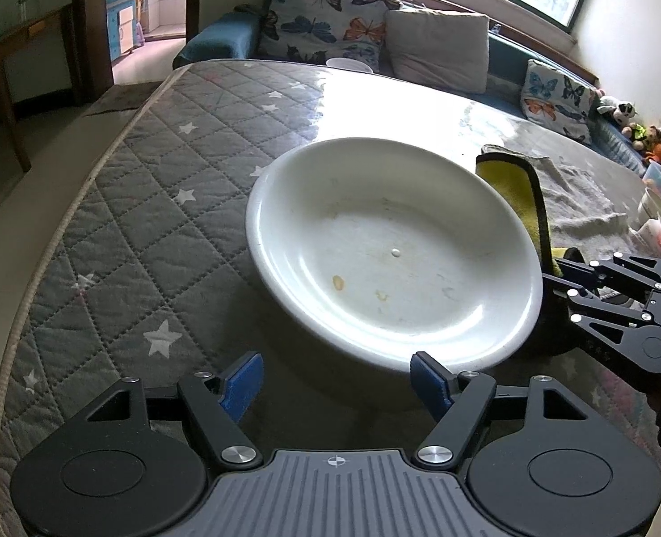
Let me know the depth of the cloth at (517, 185).
A: 287 mm
B: 187 mm
Answer:
A
Estimate how far from the lens pixel (435, 345) is.
A: 207 mm
B: 75 mm
C: 342 mm
D: 125 mm
Answer:
A
Estimate depth: the wide white bowl at (392, 252).
A: 121 mm
B: 56 mm
C: 261 mm
Answer:
C
What's the camera depth reading for pixel (526, 292)?
A: 99 mm
B: 472 mm
C: 216 mm
D: 45 mm
Answer:
C
